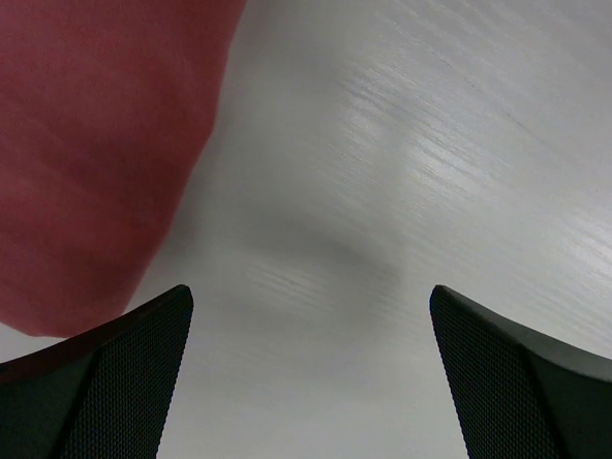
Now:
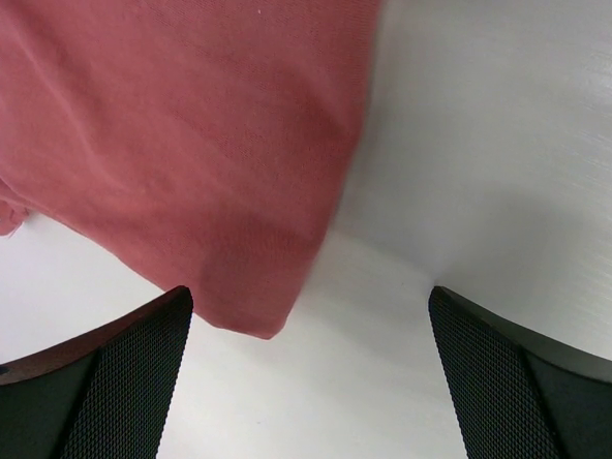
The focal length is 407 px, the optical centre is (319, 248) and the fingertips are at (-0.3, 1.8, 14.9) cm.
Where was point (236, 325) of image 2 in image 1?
[62, 330]
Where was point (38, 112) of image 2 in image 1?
out of view
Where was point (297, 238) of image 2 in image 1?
[141, 227]
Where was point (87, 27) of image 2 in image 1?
out of view
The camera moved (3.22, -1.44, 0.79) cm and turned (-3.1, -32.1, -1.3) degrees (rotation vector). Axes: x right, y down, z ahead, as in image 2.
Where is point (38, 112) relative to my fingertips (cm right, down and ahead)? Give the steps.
Match in image 1: out of view, so can't triangulate
Depth ≈ 17.3 cm
Right of the camera ≈ -12.1 cm
Down from the camera ≈ -5.9 cm
Offset = (right, down, depth) - fingertips = (-12.1, -5.9, 17.3) - (-0.3, 1.8, 14.9) = (-11.8, -7.7, 2.4) cm
Is that point where the fingertips would close? no
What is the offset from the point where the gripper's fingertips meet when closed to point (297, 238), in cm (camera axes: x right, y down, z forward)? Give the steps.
Match in image 1: (141, 227)
Lens distortion: small
Corrected for the turn = (141, 227) rotated by (3.1, 32.1, 1.3) degrees = (380, 205)
Disparity in x = 380 - 297 = 83 px
Pixels from centre = 380 - 319 = 61 px
Depth = (focal length * move right - pixels from centre * move ahead) / disparity = (407 * 3.22 - 61 * 0.79) / 83 = (1310.54 - 48.19) / 83 = 1262.35 / 83 = 15.2 cm
Right of the camera = (x - centre x) * depth / focal length = (297 - 319) * 15.2 / 407 = -0.8 cm
Down from the camera = (y - centre y) * depth / focal length = (238 - 248) * 15.2 / 407 = -0.4 cm
Offset = (right, down, depth) - fingertips = (-0.8, -0.4, 15.2) - (-0.3, 1.8, 14.9) = (-0.5, -2.2, 0.3) cm
Is that point where the fingertips would close? no
